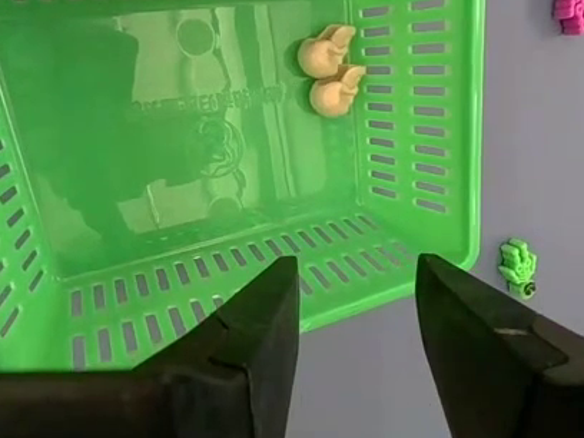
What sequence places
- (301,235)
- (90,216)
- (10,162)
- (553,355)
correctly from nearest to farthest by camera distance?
(553,355)
(10,162)
(90,216)
(301,235)

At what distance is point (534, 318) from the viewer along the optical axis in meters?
0.072

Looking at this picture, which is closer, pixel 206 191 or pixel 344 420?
pixel 206 191

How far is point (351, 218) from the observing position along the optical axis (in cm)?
19.6

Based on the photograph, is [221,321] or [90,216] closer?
[221,321]

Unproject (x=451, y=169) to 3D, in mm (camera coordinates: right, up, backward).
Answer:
(56, 17, -159)

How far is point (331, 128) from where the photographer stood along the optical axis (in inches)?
7.45

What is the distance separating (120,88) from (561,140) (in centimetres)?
22.5

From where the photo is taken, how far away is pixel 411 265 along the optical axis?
0.164m

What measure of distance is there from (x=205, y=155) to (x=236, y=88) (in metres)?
0.027

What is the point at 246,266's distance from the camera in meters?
0.169

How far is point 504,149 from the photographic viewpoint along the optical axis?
9.17 inches

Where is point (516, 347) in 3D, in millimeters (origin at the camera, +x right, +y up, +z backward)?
(31, -18, -64)

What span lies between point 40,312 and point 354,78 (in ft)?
0.432

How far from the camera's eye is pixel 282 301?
0.265 ft

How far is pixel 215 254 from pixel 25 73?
0.085 meters

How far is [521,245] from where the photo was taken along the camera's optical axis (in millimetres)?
246

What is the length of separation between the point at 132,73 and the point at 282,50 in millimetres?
55

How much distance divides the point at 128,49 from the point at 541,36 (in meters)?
0.195

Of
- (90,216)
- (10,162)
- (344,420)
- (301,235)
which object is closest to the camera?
(10,162)

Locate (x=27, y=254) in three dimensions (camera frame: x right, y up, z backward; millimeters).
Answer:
(-80, -11, -144)

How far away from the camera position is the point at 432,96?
0.156 meters
